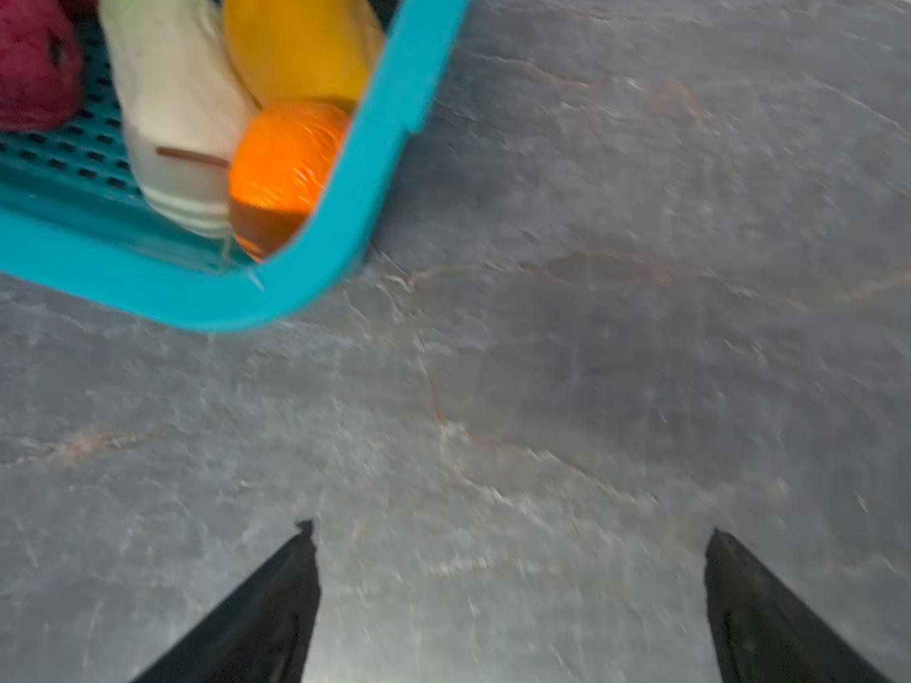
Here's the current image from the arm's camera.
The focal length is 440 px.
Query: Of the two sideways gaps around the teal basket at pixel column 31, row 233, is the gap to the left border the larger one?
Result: no
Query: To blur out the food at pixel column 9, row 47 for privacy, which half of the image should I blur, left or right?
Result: left
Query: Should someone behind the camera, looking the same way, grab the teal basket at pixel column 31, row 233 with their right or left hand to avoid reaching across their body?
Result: left
